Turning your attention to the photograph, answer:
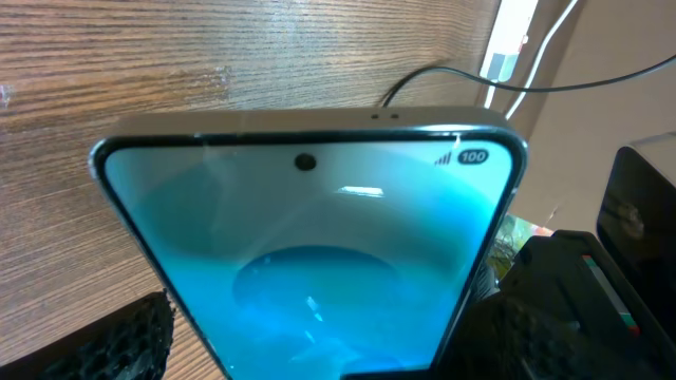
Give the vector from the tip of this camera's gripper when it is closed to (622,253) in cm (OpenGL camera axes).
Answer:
(9.5, 1.3, -1.7)

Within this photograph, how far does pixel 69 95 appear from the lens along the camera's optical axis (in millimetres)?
131

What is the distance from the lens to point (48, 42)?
120 mm

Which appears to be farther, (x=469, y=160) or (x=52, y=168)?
(x=52, y=168)

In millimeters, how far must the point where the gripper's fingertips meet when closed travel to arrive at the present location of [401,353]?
30

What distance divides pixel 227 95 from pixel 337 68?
84 mm

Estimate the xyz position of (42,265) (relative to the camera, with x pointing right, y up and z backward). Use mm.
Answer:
(-130, -33, -149)

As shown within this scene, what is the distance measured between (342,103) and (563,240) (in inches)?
6.56

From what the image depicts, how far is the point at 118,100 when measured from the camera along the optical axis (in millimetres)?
144

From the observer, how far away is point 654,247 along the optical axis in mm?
96

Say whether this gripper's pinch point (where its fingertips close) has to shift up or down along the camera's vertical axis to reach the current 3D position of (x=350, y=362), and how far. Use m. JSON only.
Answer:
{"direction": "down", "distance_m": 0.023}

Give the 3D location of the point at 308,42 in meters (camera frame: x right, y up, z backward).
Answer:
(-0.018, 0.089, -0.204)

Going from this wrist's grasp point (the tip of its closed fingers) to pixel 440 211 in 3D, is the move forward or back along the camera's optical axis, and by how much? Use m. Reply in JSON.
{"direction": "back", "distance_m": 0.028}

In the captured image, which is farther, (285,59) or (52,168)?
(285,59)

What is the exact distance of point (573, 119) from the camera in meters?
0.702

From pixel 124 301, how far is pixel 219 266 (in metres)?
0.149

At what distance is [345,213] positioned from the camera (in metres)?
0.067

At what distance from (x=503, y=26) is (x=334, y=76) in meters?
0.259

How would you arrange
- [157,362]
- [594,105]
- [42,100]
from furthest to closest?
[594,105] → [42,100] → [157,362]

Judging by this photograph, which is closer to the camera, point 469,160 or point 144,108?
point 469,160

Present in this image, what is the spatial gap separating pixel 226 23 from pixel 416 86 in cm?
19.8

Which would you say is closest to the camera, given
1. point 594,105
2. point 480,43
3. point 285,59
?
point 285,59

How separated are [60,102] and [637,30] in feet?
2.688

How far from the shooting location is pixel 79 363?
0.063 m

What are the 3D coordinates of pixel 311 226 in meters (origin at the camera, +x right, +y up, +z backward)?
(-0.006, -0.007, -0.069)

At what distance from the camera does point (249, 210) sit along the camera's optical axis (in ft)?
0.216

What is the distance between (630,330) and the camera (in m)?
0.105
